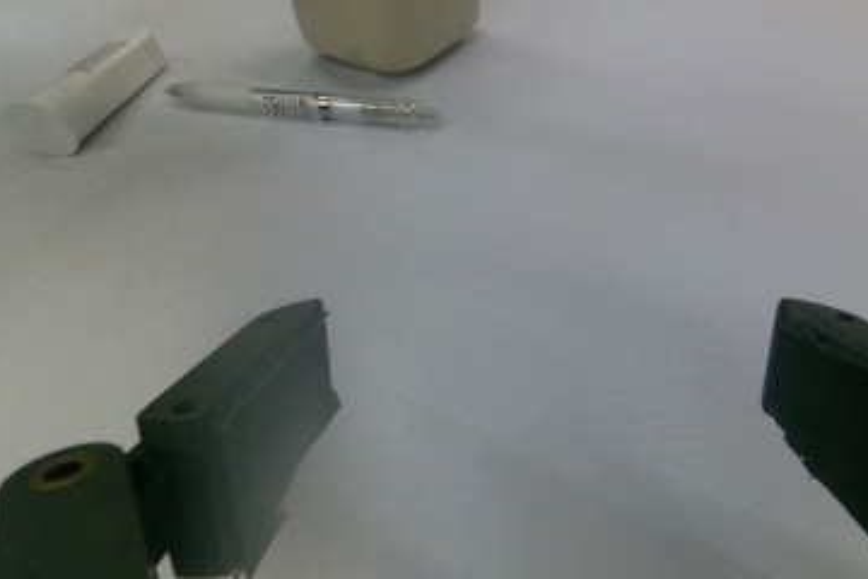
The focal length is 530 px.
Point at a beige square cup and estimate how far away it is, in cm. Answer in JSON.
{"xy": [382, 34], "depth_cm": 24.9}
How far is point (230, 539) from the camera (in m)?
0.064
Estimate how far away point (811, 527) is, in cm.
12.0
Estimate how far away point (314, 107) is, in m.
0.243
